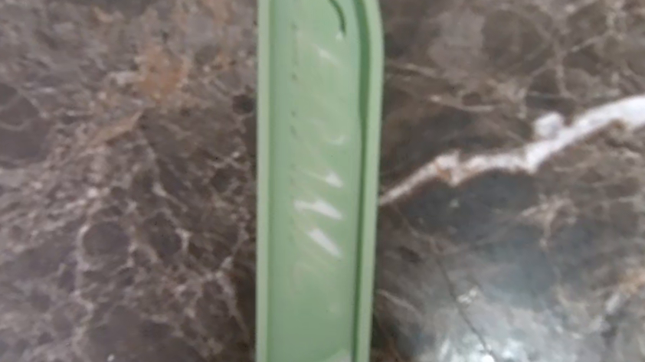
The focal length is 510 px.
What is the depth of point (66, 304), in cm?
9.1
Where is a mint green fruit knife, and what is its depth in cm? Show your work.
Position in the image: (320, 43)
Opposite edges: (258, 222), (375, 223)
Span in the image = sqrt((375 - 258)^2 + (223 - 222)^2) = 117 px
Real span: about 2.0 cm
Distance = focal length * real span / span in the image = 510 * 2.0 / 117 = 8.7 cm
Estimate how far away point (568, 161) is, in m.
0.085
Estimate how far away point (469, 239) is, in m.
0.088
